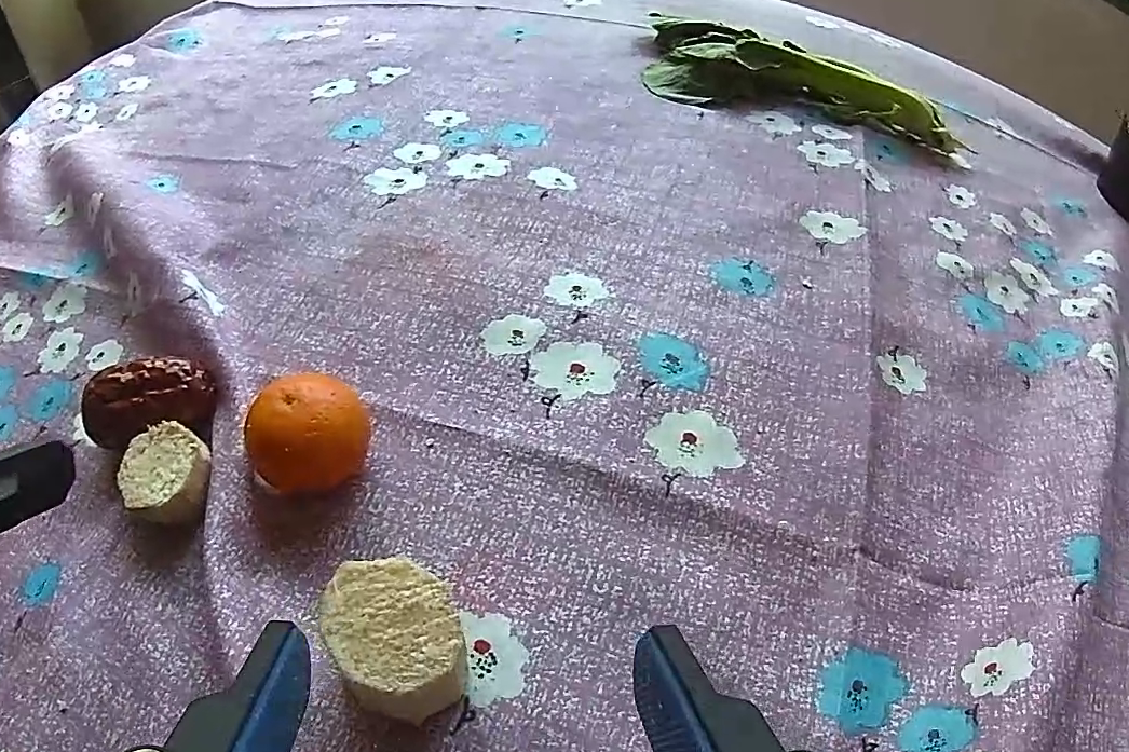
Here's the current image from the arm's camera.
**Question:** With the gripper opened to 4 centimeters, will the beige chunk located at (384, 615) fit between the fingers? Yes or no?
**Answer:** Yes

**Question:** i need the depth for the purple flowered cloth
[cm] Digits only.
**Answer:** 16.7

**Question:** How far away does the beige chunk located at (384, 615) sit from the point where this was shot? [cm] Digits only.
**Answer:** 13.8

